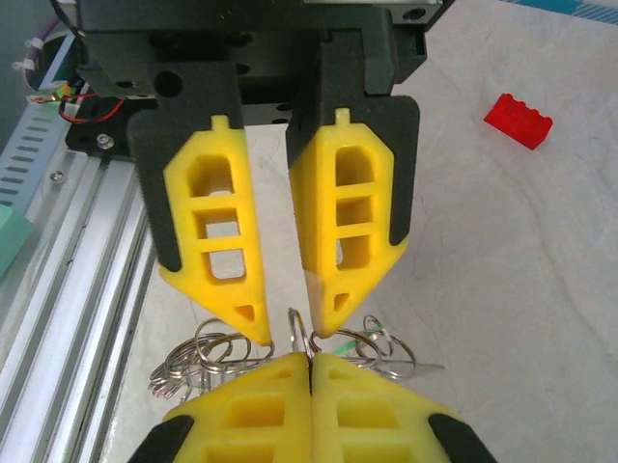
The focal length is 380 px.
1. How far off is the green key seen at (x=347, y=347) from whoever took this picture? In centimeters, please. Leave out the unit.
29.9
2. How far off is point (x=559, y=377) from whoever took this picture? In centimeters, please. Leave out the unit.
31.4
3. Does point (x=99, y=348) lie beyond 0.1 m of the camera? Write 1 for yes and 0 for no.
1
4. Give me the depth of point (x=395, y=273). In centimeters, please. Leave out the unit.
33.2
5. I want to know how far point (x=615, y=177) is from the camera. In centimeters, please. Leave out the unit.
41.6
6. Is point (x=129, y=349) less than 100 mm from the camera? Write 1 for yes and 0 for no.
0
